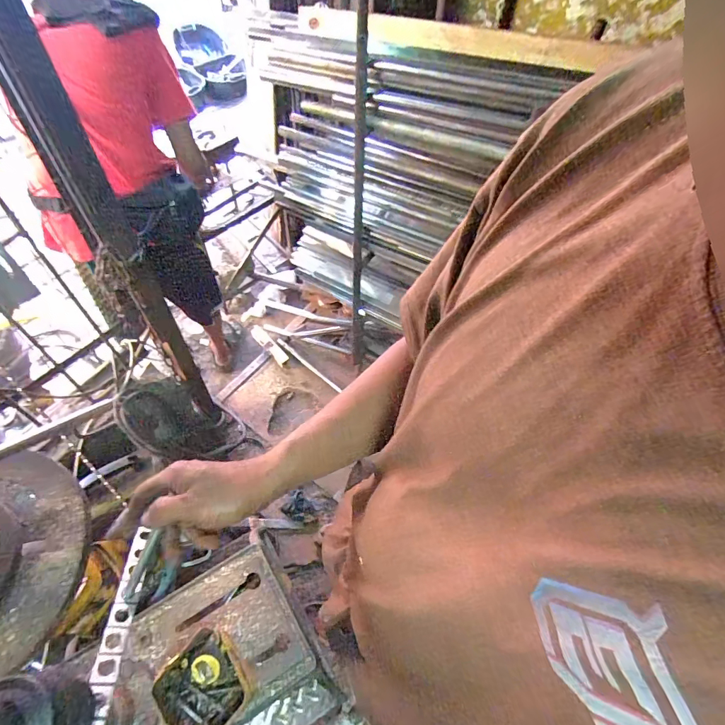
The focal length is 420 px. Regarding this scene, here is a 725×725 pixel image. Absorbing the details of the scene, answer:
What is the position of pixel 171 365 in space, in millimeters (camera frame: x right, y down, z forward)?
(-568, 10, 1188)

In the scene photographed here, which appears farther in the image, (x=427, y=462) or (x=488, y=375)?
(x=427, y=462)

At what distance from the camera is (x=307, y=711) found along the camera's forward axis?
0.83 meters

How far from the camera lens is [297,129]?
3.828ft

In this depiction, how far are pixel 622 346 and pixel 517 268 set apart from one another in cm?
6.5

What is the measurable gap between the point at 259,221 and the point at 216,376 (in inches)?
27.33

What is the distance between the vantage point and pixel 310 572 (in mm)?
1188

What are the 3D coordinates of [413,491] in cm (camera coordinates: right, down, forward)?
(3.3, 8.8, 29.0)

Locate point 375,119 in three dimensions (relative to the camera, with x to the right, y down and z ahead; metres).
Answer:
(0.020, -0.456, 0.803)

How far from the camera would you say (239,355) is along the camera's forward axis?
5.277 feet

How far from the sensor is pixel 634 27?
1.05 metres

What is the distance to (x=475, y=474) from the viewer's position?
0.23m

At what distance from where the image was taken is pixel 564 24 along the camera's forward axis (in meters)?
1.14

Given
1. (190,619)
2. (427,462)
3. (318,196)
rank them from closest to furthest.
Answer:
(427,462), (190,619), (318,196)

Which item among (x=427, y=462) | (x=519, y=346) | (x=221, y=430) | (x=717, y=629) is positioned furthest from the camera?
(x=221, y=430)

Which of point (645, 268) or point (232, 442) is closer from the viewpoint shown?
point (645, 268)

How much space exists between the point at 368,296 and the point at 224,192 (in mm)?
729

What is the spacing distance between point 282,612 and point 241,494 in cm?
46.9

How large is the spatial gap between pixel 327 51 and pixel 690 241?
2.767 feet

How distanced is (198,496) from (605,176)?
1.151 feet

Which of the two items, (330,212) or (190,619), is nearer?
(190,619)

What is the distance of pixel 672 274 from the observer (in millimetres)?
166

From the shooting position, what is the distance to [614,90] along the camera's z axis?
21.7 cm
